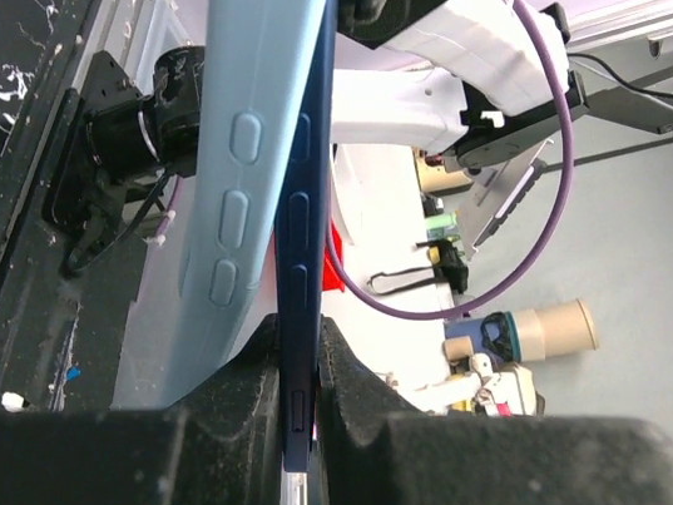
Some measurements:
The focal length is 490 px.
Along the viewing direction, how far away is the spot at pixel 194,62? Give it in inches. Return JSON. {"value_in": 14.3}
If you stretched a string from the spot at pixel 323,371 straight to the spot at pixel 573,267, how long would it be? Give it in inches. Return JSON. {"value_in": 108.2}
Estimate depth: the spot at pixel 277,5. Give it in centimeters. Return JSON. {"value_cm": 6.2}
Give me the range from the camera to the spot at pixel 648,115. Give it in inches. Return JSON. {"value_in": 23.2}
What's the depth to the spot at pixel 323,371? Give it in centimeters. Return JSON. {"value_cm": 9.7}
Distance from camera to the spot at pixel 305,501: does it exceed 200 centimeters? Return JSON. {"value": false}
